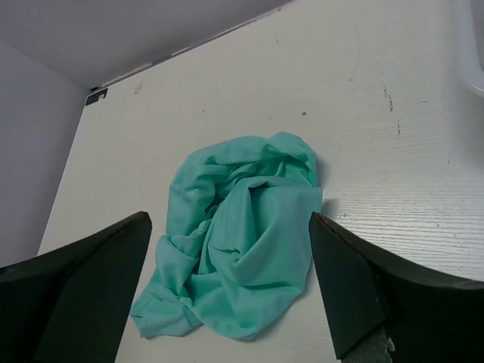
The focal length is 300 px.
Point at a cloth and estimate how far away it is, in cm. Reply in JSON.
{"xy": [234, 249], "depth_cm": 33.4}
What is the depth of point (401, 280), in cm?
6.8
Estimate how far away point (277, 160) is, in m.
0.39
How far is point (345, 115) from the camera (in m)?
0.38
